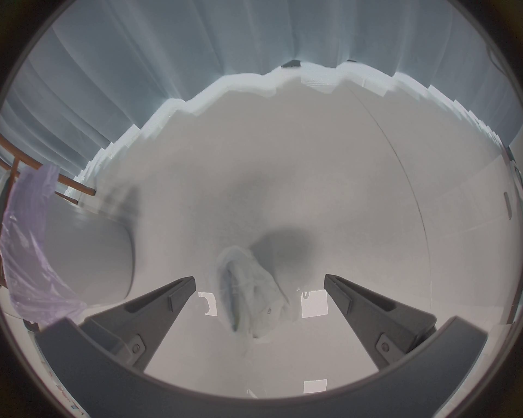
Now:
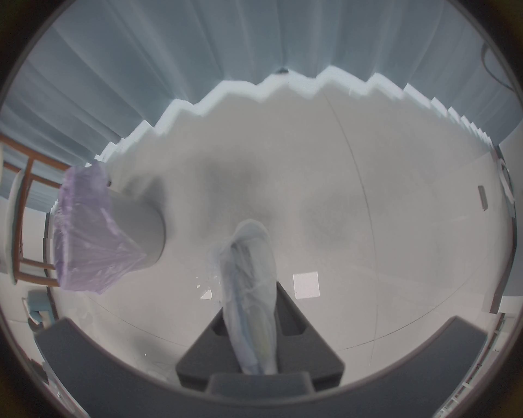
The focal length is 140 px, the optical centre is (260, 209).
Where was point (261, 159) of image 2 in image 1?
[269, 163]
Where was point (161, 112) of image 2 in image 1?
[151, 113]
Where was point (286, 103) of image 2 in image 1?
[301, 95]
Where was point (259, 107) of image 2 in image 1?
[266, 100]
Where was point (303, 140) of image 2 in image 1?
[329, 138]
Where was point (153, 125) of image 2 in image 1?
[140, 127]
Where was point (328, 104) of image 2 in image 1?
[353, 98]
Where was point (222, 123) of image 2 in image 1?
[219, 120]
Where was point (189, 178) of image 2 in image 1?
[168, 189]
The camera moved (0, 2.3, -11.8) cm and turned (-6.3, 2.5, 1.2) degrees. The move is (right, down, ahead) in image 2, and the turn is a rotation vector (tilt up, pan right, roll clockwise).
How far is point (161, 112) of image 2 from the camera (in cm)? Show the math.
In image 1: (151, 113)
Lens distortion: too large to triangulate
Depth ≈ 39.5 cm
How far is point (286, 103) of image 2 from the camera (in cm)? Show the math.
In image 1: (301, 95)
Lens distortion: too large to triangulate
Depth ≈ 35.8 cm
